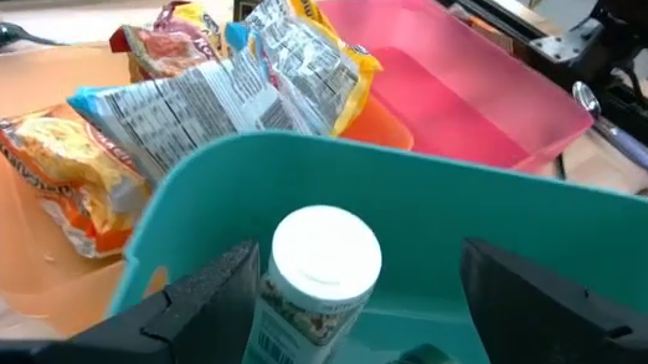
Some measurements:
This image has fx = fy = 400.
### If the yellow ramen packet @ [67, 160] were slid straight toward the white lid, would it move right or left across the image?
right

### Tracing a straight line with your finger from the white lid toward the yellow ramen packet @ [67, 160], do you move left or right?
left

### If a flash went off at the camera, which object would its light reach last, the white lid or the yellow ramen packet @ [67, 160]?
the yellow ramen packet

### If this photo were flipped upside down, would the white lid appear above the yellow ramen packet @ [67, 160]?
yes

